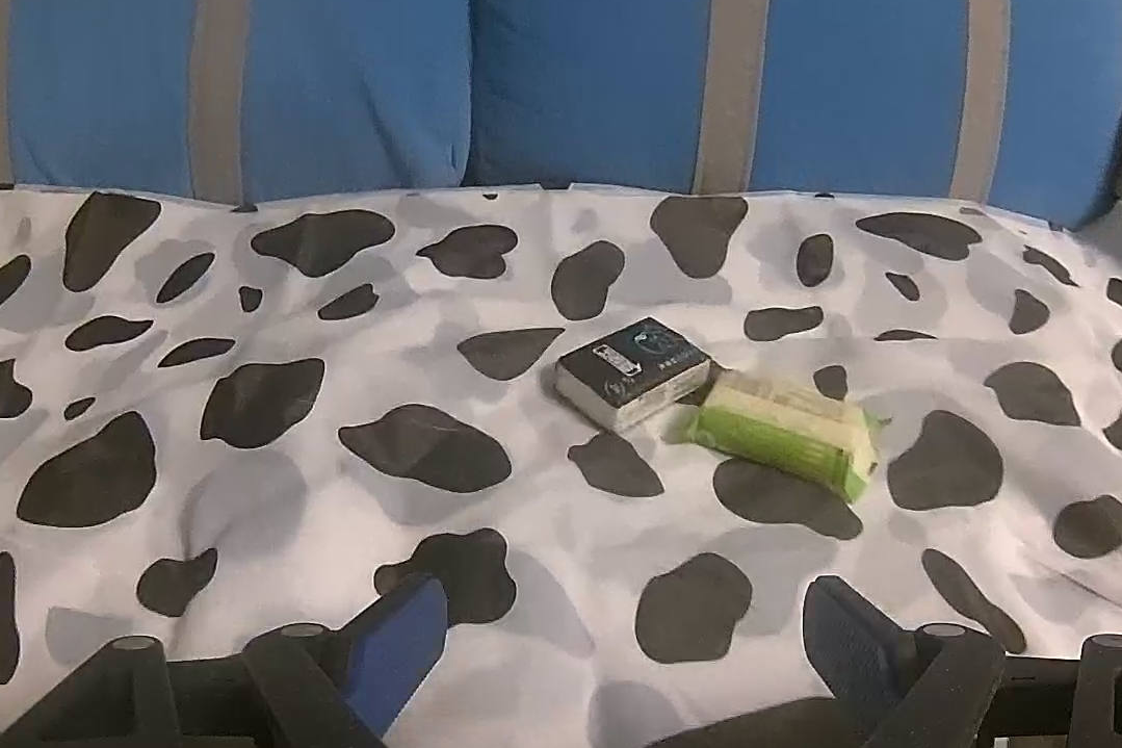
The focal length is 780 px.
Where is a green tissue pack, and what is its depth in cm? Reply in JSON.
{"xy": [782, 433], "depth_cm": 38.5}
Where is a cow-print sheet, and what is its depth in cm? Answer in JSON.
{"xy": [216, 385], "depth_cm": 37.6}
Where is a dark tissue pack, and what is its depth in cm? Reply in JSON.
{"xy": [632, 372], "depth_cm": 40.5}
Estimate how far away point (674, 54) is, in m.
0.527
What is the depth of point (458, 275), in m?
0.482
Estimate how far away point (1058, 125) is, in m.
0.574
